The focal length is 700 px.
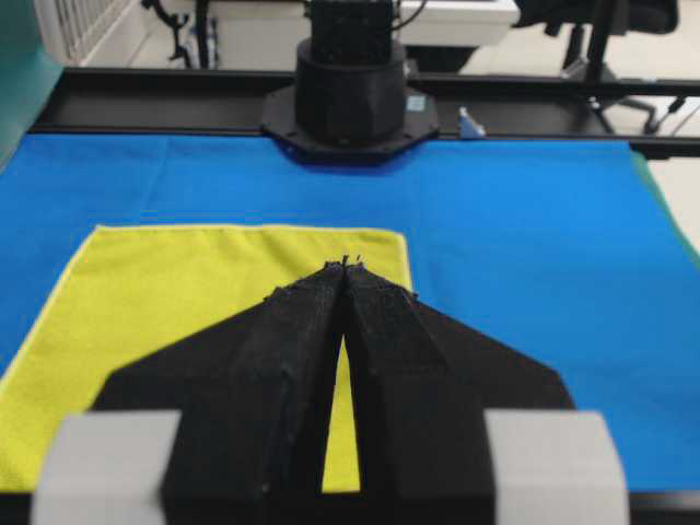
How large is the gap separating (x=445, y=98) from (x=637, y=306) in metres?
0.42

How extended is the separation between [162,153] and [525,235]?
390 mm

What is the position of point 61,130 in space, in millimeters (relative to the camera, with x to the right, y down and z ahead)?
(-312, -144, 787)

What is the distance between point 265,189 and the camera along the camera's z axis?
695 mm

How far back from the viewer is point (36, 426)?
1.476 ft

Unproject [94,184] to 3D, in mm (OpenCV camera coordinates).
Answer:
(-244, -74, 700)

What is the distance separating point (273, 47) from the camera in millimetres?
1296

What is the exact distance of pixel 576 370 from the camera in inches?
19.39

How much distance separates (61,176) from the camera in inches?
27.97

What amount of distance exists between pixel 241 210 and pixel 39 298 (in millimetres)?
197

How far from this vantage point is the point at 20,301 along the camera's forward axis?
554 mm

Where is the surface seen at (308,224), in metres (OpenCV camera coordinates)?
(-0.026, -0.031, 0.644)

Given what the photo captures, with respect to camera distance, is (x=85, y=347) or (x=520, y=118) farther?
(x=520, y=118)

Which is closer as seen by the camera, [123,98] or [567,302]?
[567,302]

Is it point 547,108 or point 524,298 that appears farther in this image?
point 547,108

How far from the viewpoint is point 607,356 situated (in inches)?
19.92

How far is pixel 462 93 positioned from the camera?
0.89m

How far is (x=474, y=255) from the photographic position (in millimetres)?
613

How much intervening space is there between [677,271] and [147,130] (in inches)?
22.22

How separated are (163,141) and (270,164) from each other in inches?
5.19

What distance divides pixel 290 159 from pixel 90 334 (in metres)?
0.31
